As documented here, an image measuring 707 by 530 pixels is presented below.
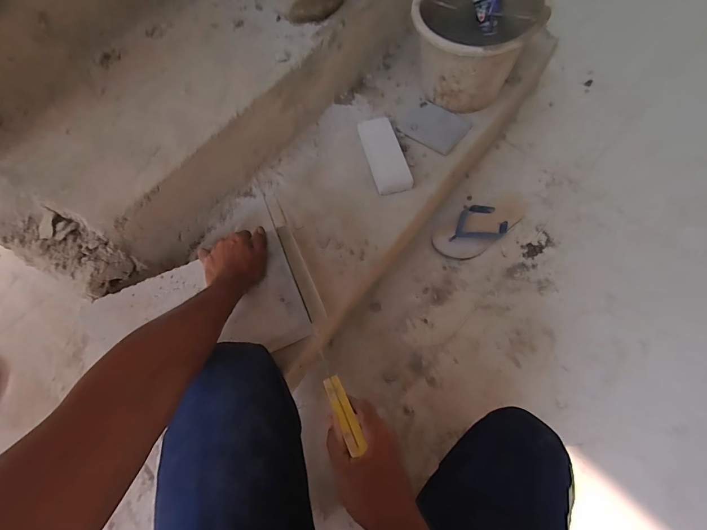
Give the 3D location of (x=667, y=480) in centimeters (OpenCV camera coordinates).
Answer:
(62.8, 43.1, 67.2)

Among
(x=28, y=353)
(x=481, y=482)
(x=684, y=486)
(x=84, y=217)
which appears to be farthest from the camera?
(x=28, y=353)

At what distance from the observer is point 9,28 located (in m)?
0.573

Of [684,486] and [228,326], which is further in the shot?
[684,486]

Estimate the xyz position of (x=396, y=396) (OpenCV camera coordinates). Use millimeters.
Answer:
(93, 288, 739)

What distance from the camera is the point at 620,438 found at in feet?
2.242

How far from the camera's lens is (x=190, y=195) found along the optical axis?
25.21 inches

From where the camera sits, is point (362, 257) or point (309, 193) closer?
point (362, 257)

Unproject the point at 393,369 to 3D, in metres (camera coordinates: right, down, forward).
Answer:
(0.090, 0.233, 0.754)

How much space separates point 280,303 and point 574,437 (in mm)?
677

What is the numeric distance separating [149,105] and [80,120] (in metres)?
0.126

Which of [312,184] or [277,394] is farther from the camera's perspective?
[312,184]

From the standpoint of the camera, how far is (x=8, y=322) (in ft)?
2.696

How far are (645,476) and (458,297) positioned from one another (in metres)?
0.491

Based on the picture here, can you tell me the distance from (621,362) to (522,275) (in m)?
0.271

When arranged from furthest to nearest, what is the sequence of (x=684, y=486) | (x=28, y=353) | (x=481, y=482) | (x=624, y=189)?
(x=624, y=189), (x=28, y=353), (x=684, y=486), (x=481, y=482)

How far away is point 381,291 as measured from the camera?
0.827 m

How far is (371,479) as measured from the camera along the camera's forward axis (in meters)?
0.351

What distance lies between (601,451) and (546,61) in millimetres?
975

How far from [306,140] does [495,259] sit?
55.2 centimetres

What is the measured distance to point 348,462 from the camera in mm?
363

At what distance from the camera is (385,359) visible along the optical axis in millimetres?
763

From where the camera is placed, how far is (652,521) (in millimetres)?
637
